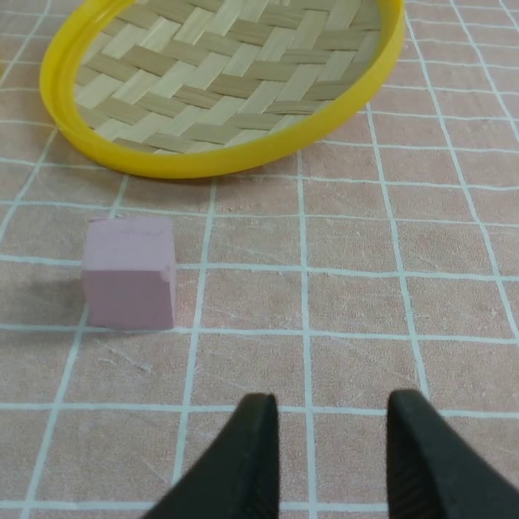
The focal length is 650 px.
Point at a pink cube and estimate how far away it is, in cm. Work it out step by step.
Location: (129, 254)
Endpoints: (129, 218), (129, 329)
Size in pixels = 329 - 218 = 111 px
True size ≈ 4.6 cm
Distance from the camera = focal length * true size / size in pixels = 650 * 4.6 / 111 = 26.9 cm
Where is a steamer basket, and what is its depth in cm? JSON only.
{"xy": [196, 87], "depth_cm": 40.3}
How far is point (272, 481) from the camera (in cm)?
10.4
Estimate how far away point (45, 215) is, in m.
0.328
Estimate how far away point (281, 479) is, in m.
0.230
